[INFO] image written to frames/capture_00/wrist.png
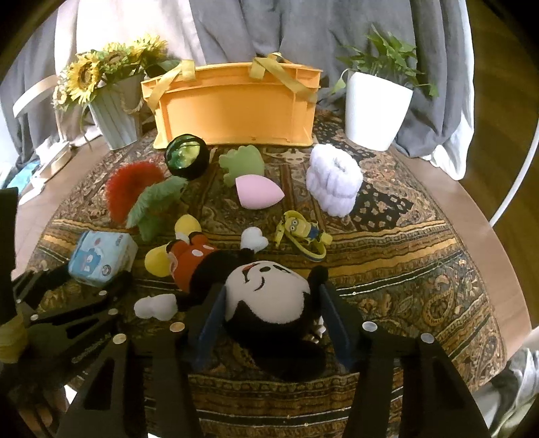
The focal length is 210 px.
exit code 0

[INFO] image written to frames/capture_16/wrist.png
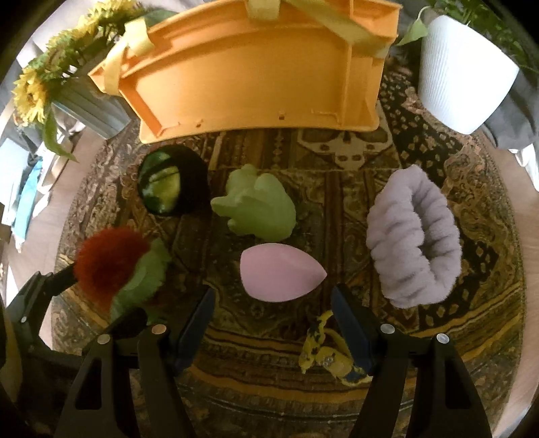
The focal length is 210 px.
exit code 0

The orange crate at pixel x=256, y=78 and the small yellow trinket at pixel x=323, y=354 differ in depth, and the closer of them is the small yellow trinket.
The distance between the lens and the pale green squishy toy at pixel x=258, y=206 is 5 in.
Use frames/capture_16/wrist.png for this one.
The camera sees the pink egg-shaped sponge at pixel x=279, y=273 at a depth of 5 in.
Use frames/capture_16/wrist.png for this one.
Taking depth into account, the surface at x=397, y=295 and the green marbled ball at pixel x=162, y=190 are 7 in apart.
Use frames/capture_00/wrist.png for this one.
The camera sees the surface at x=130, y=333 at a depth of 5 in.
